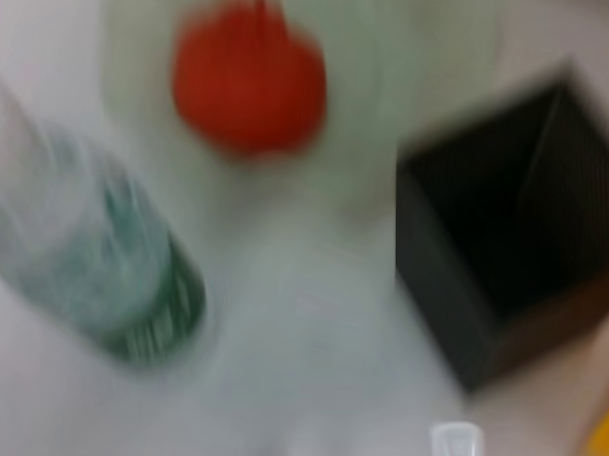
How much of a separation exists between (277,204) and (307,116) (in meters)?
0.057

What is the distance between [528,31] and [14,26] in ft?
1.253

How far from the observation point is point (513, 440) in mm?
301

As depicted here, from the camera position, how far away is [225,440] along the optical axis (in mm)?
321

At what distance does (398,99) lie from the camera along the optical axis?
1.307ft

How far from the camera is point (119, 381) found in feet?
1.135

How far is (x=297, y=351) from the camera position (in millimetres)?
338

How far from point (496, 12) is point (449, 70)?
51 millimetres

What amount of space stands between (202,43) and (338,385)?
0.710 ft

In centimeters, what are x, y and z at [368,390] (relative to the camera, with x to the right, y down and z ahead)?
(3.3, 8.4, 32.2)

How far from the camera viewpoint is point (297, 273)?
0.360m

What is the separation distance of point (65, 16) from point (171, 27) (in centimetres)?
14.0

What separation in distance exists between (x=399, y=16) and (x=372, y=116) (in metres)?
0.069

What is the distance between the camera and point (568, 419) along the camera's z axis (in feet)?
0.990

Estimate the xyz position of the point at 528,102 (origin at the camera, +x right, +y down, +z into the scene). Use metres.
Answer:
(0.097, -0.054, 0.273)

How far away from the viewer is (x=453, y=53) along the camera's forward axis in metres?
0.408

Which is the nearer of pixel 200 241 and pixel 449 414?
pixel 449 414

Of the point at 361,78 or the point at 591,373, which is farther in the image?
the point at 361,78

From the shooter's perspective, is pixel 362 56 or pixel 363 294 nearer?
pixel 363 294

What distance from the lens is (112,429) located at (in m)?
0.334

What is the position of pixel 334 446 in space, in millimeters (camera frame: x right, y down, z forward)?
(15, 109, 312)
